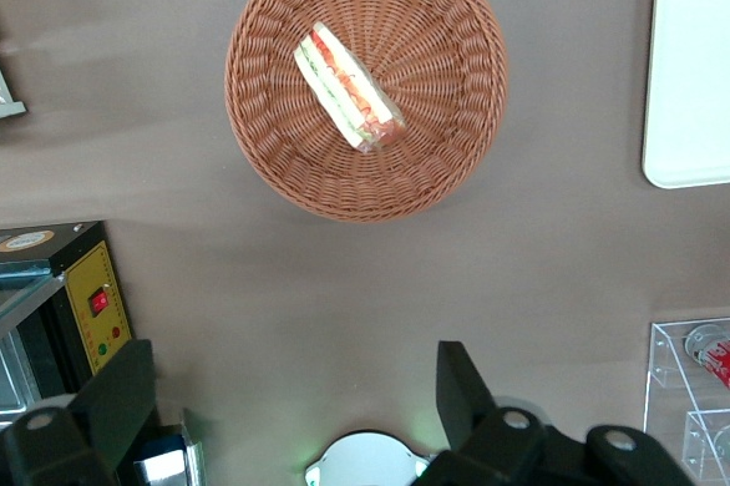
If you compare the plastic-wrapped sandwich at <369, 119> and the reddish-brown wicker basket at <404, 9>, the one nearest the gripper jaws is the plastic-wrapped sandwich.
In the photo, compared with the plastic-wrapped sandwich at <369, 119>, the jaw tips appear lower.
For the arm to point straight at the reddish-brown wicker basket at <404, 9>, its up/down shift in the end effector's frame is 18.7 cm up.
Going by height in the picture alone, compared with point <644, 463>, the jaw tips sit higher.
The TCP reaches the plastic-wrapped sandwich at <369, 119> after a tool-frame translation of 4.5 cm right, 7.3 cm up and 29.3 cm forward.
